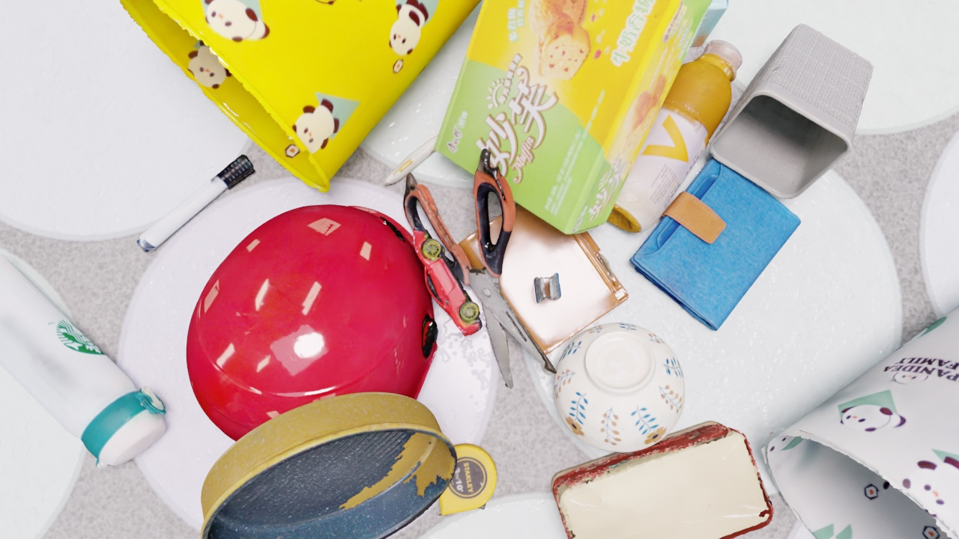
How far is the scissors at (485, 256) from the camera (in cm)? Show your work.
Opposite edges: (483, 150), (551, 373)
Physical size across the view ~ 20.6 cm
Apparent size = sqrt((551 - 483)**2 + (373 - 150)**2) = 233 px
Focal length ~ 690 px
Distance = focal length * physical size / apparent size = 690 * 20.6 / 233 = 61.0 cm
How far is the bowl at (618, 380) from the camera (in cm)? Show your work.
Opposite edges: (553, 390), (684, 389)
Physical size across the view ~ 11.1 cm
Apparent size = sqrt((684 - 553)**2 + (390 - 389)**2) = 131 px
Distance = focal length * physical size / apparent size = 690 * 11.1 / 131 = 58.5 cm
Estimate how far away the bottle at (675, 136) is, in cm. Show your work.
Opposite edges: (727, 43), (632, 232)
Physical size across the view ~ 19.4 cm
Apparent size = sqrt((727 - 632)**2 + (232 - 43)**2) = 212 px
Distance = focal length * physical size / apparent size = 690 * 19.4 / 212 = 63.1 cm
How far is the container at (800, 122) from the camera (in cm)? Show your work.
Opposite edges: (843, 46), (756, 184)
Physical size across the view ~ 14.4 cm
Apparent size = sqrt((843 - 756)**2 + (184 - 46)**2) = 163 px
Distance = focal length * physical size / apparent size = 690 * 14.4 / 163 = 61.0 cm
